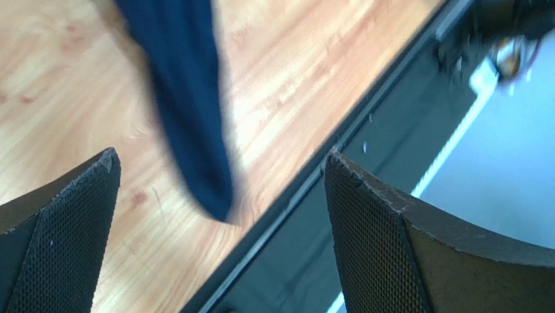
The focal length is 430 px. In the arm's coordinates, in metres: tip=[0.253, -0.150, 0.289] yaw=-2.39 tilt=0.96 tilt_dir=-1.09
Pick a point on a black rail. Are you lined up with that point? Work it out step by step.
Black rail: at (387, 123)
Going straight down, the gripper lands at: (121, 135)
Offset right in the image ≈ 0.332 m
Offset up in the image ≈ 0.013 m
Image right, in the arm's axes = (cos(yaw), sin(yaw)) = (cos(-2.39), sin(-2.39)) = (-0.731, -0.683)
Image up, in the arm's axes = (-sin(yaw), cos(yaw)) = (0.683, -0.731)
Move = offset right × image right + offset up × image up = 0.332 × (-0.731, -0.683) + 0.013 × (0.683, -0.731) = (-0.234, -0.236) m
New position = tip + move = (0.253, -0.150) + (-0.234, -0.236) = (0.019, -0.386) m
Distance to move = √((-0.234)² + (-0.236)²) = 0.332 m
Lined up (within 0.02 m)? 0.332 ≥ 0.02, so no
